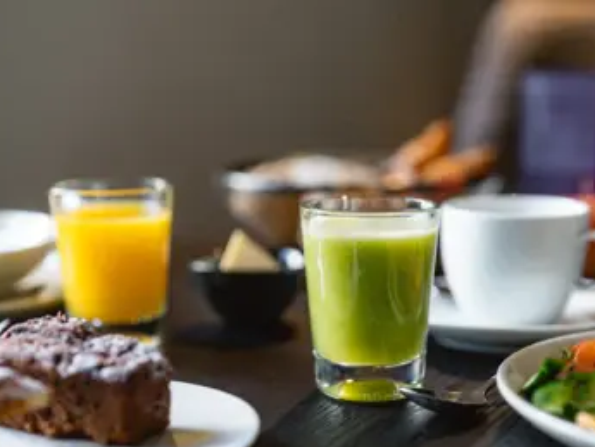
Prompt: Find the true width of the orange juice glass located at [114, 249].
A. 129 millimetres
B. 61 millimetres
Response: B

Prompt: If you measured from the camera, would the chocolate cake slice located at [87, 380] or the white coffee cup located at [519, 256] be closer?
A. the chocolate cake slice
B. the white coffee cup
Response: A

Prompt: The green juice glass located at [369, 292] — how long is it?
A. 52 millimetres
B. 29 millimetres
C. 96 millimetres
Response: C

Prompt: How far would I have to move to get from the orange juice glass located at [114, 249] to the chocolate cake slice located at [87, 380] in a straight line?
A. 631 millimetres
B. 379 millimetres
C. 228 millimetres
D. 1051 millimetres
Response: C

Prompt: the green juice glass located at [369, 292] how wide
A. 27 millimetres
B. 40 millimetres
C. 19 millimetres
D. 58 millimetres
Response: D

